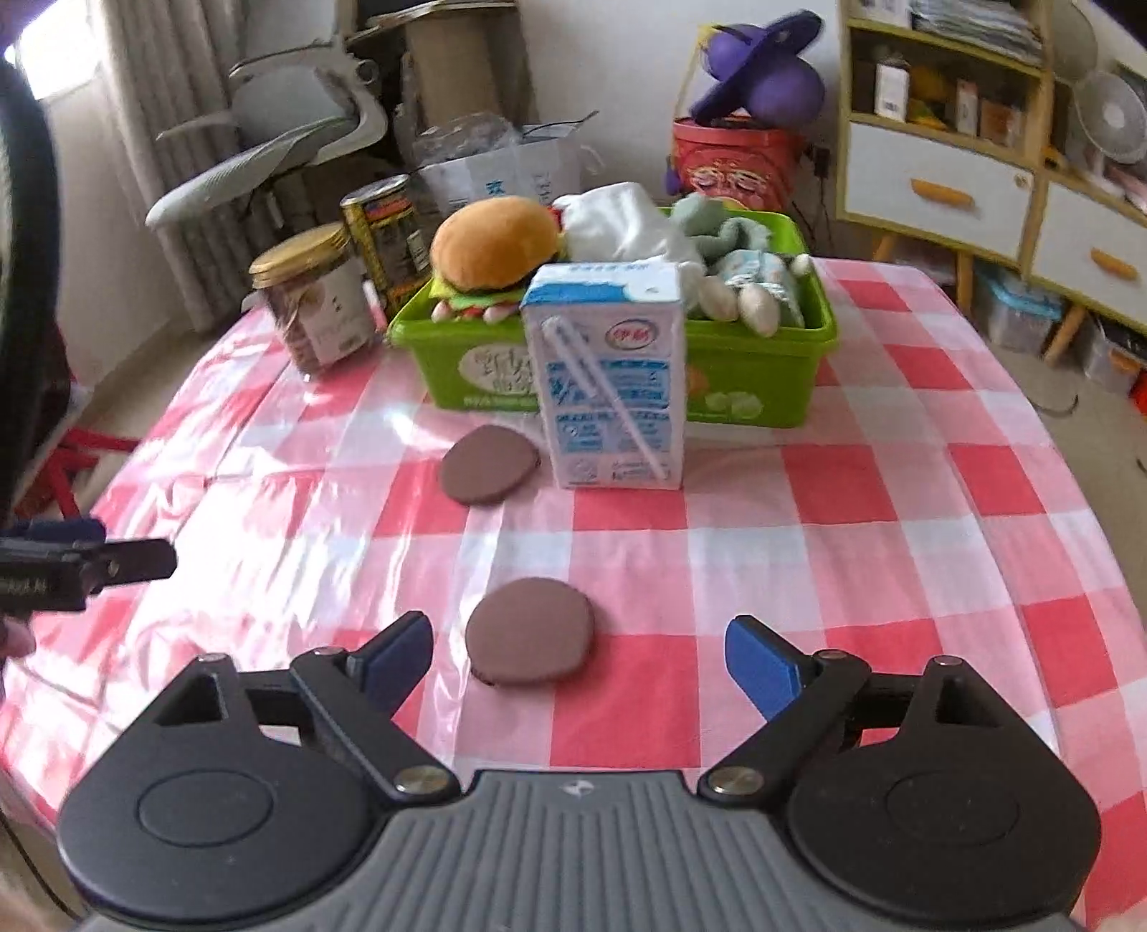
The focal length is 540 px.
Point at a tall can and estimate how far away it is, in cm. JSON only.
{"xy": [384, 234], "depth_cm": 34.3}
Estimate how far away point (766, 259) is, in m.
0.266
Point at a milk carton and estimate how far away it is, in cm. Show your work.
Location: (610, 373)
Endpoints: (534, 376), (685, 374)
Apparent span = √((685 - 534)² + (376 - 374)²) = 151 px
Real span ≈ 6.4 cm
Depth = focal length · real span / apparent span = 540 · 6.4 / 151 = 22.9 cm
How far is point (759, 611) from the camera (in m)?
0.212
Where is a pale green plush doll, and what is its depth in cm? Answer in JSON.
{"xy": [746, 266], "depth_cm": 26.6}
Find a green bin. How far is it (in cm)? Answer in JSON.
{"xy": [760, 373], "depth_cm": 26.1}
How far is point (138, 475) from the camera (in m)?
0.357
